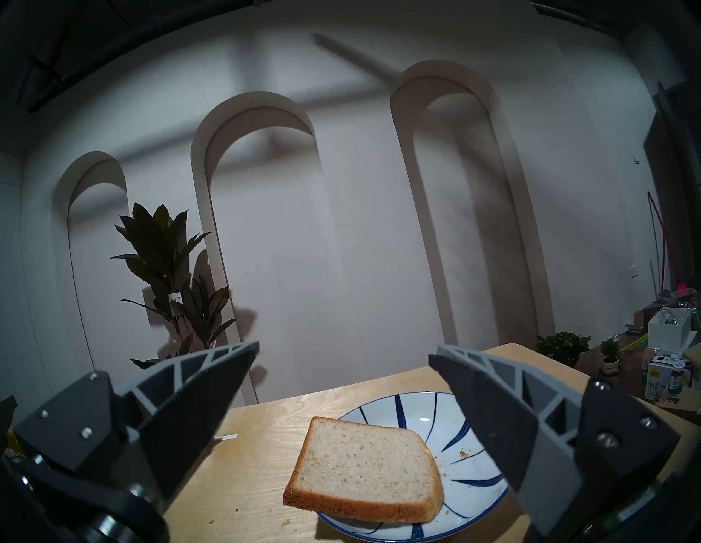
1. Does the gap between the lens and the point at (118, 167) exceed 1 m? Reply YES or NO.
YES
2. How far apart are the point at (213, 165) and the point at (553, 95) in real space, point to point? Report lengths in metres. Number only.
2.53
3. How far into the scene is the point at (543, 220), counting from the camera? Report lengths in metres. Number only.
1.61
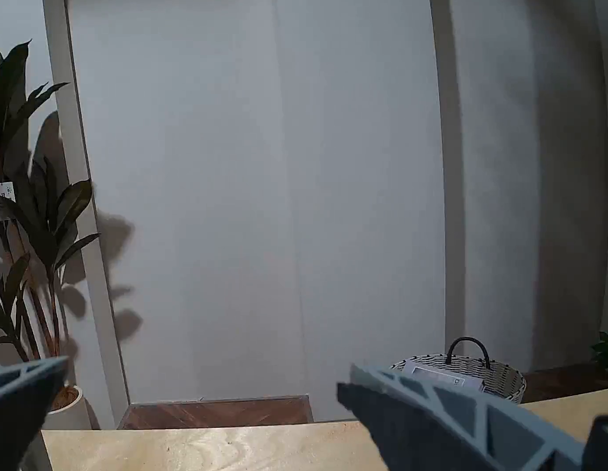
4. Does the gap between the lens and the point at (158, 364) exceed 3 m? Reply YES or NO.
NO
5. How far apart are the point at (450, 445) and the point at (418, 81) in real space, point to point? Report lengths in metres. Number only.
1.52
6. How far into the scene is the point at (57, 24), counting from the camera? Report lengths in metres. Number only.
1.38
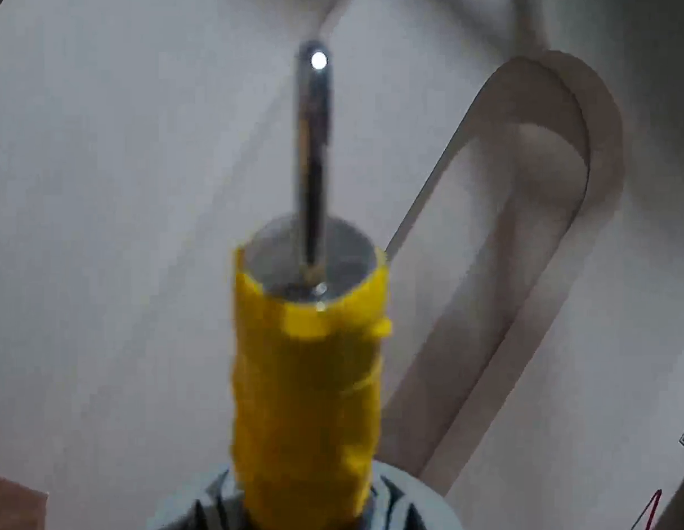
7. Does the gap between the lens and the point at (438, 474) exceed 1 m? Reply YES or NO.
YES
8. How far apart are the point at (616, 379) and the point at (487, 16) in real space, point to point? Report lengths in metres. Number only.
1.56
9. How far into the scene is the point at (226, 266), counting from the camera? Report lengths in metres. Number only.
1.54
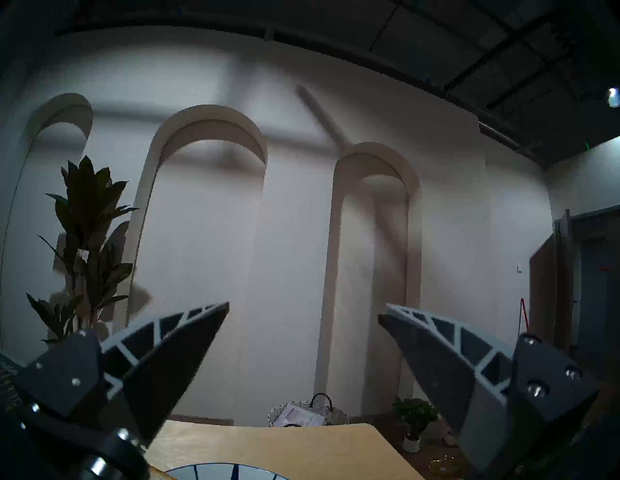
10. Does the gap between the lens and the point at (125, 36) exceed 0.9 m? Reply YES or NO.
YES
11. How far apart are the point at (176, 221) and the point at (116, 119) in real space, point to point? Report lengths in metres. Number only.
0.85
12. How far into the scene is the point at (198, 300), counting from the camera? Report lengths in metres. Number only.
1.56
